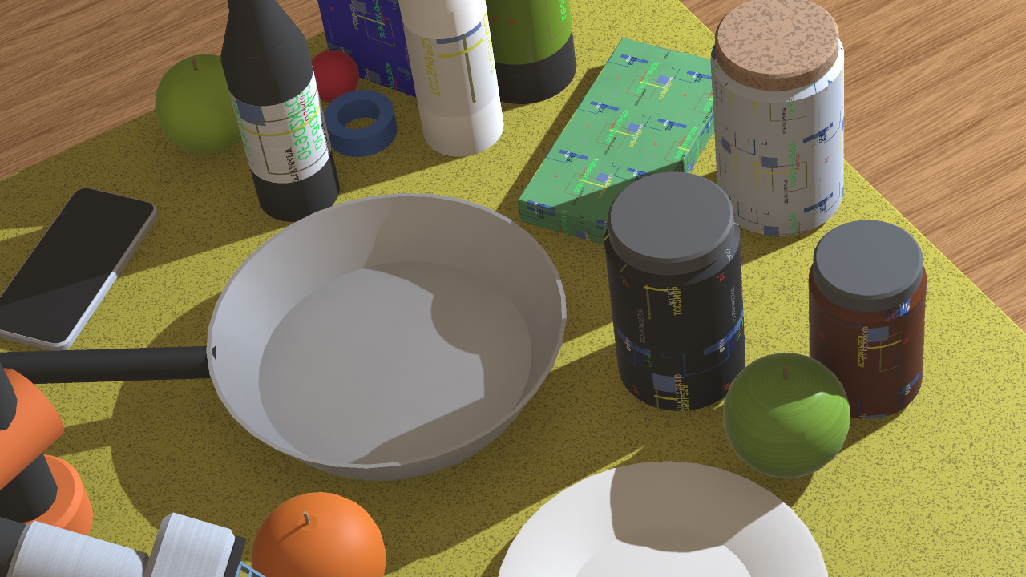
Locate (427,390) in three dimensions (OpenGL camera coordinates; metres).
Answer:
(-0.057, -0.068, -1.497)

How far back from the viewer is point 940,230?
2.360 metres

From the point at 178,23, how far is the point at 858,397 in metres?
1.483

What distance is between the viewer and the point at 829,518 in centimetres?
139.8

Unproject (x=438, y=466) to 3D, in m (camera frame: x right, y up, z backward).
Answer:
(-0.048, -0.114, -1.442)

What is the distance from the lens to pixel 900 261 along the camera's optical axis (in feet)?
4.509

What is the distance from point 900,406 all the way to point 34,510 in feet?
1.814

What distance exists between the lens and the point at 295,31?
1526 millimetres

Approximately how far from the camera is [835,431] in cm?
138.2

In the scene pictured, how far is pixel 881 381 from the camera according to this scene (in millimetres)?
1413

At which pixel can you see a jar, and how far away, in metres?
(779, 114), 1.468 metres

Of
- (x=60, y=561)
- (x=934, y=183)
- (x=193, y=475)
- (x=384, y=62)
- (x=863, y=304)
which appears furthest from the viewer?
(x=934, y=183)

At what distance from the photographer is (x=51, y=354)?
1473 mm

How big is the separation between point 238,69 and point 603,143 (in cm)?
26.9

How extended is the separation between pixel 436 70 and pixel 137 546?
0.397m

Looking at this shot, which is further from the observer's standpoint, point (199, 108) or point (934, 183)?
point (934, 183)

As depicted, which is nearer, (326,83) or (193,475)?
(193,475)

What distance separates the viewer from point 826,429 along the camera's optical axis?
4.518ft
